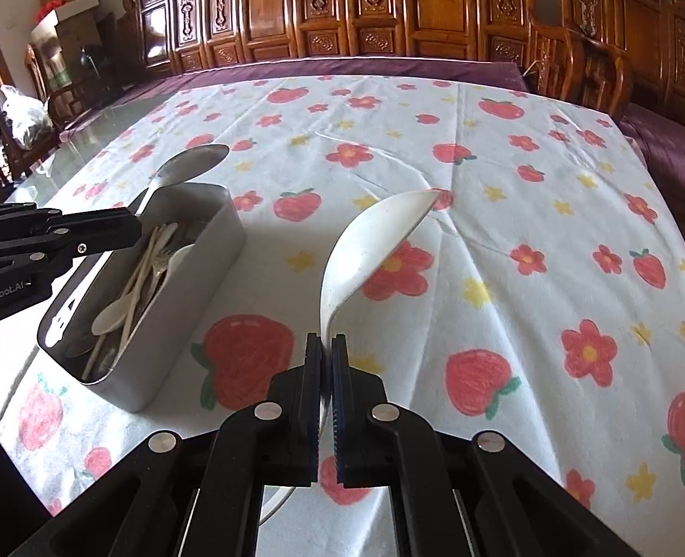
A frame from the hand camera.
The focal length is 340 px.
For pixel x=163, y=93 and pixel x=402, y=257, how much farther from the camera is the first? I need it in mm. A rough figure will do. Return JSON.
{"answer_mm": 854}

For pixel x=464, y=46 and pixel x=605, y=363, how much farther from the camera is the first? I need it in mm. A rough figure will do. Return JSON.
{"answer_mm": 739}

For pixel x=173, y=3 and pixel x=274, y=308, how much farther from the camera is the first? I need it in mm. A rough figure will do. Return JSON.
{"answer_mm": 833}

